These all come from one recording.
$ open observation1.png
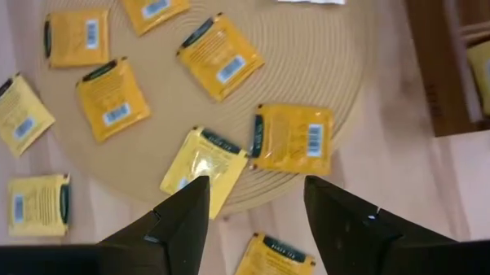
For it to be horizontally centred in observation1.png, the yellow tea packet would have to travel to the right.
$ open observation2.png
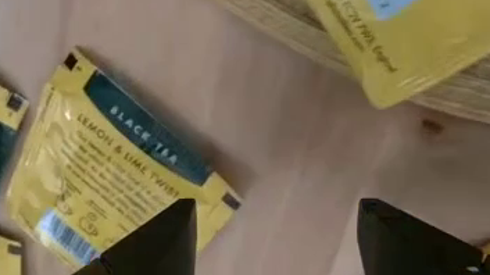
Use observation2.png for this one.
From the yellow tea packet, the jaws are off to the right as seen in the photo.
